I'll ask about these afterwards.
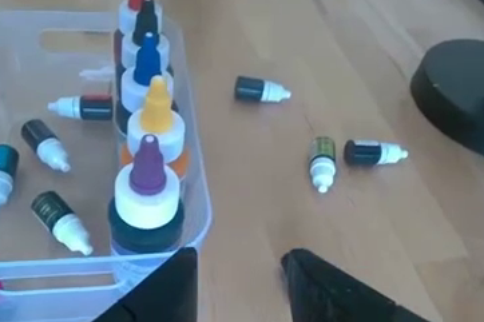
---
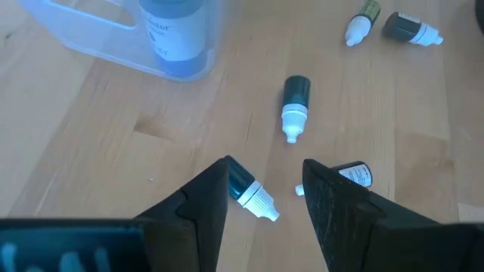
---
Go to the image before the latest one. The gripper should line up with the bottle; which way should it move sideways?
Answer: left
